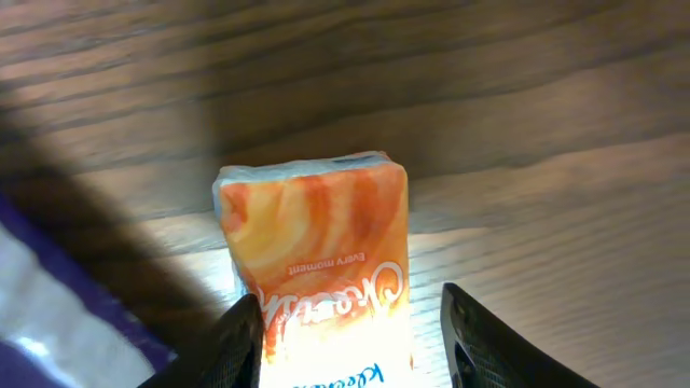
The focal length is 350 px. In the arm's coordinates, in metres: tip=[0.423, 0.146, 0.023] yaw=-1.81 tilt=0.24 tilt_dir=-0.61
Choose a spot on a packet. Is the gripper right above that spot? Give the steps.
Packet: pixel (318, 237)
Going straight down, the gripper lands at: (341, 320)
Error right in the image ≈ -0.006 m
Error up in the image ≈ 0.024 m
Image right, in the arm's axes = (cos(yaw), sin(yaw)) = (cos(-1.81), sin(-1.81)) = (-0.237, -0.972)
Image up, in the arm's axes = (-sin(yaw), cos(yaw)) = (0.972, -0.237)
Move = error right * image right + error up * image up = -0.006 * (-0.237, -0.972) + 0.024 * (0.972, -0.237) = (0.025, 0.000) m
Target = tip + move = (0.423, 0.146) + (0.025, 0.000) = (0.448, 0.146) m
Length of the move = sqrt(0.025^2 + 0.000^2) = 0.025 m
Lined up (within 0.02 m)? 0.025 >= 0.02, so no
